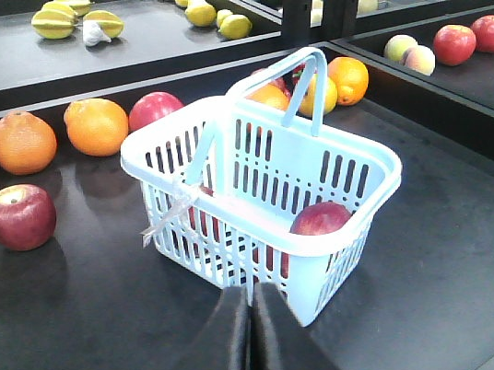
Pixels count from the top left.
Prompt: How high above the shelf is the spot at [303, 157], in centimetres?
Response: approx. 11.2 centimetres

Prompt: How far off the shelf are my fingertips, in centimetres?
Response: approx. 31.1 centimetres

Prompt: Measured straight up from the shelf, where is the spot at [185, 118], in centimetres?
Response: approx. 14.4 centimetres

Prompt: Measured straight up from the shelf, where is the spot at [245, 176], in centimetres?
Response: approx. 4.1 centimetres

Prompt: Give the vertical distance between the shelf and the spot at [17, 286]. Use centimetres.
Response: approx. 0.0 centimetres

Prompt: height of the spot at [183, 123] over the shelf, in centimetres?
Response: approx. 14.0 centimetres

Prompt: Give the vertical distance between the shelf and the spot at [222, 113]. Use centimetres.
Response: approx. 23.1 centimetres

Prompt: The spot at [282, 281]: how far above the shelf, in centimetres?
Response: approx. 8.1 centimetres

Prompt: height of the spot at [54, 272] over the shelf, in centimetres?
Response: approx. 0.0 centimetres

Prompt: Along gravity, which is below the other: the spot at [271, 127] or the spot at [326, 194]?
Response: the spot at [326, 194]

